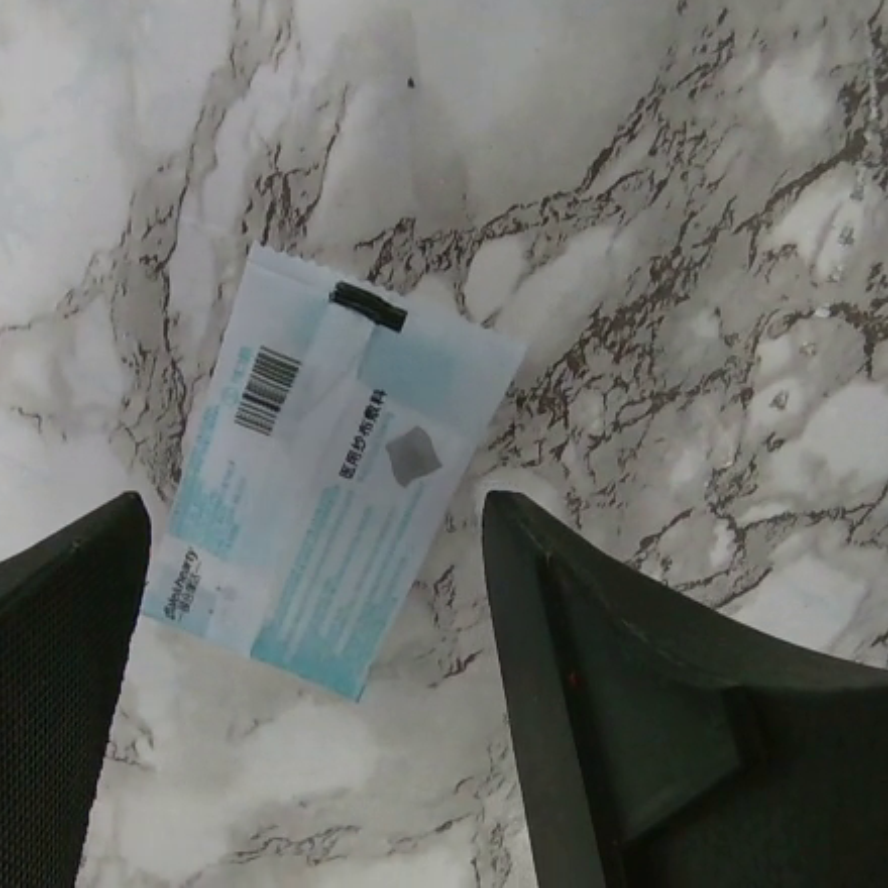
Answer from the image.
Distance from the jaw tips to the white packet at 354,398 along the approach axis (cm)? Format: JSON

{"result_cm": 3.0}

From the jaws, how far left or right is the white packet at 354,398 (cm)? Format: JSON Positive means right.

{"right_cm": 0.7}

